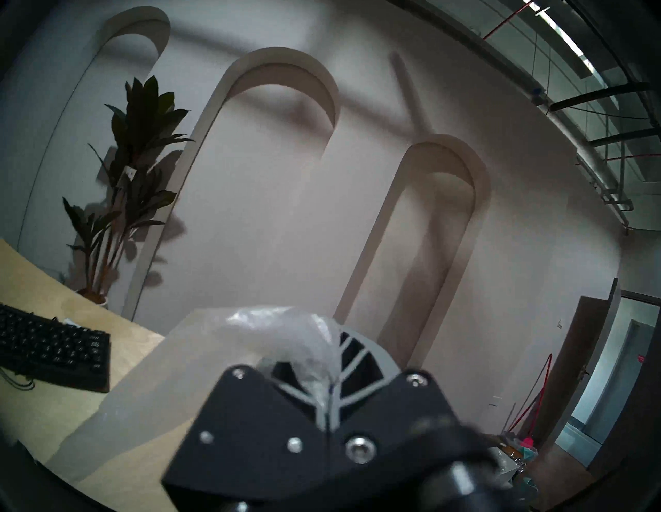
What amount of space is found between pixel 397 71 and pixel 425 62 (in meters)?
0.261

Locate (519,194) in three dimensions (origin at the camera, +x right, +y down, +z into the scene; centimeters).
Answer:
(153.2, -48.6, 181.7)

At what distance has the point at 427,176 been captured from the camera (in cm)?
188.3

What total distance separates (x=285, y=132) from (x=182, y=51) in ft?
2.880

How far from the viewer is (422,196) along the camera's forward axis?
1891mm

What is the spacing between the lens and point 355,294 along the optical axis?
186.2 cm

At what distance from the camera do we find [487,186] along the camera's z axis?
181.1 centimetres

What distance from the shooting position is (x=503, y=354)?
1.898 m

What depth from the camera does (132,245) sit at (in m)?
1.444

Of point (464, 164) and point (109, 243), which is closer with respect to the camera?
point (109, 243)

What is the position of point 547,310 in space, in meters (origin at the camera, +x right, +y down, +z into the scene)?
(2.181, 0.536, 2.166)

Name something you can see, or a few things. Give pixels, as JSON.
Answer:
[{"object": "wrapping", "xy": [250, 333]}]

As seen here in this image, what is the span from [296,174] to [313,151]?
206 mm

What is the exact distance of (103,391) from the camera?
0.917 ft

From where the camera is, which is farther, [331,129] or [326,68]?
[331,129]

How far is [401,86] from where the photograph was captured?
161.0 cm

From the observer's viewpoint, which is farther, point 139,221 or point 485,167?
point 485,167

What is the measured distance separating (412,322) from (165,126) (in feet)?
6.985
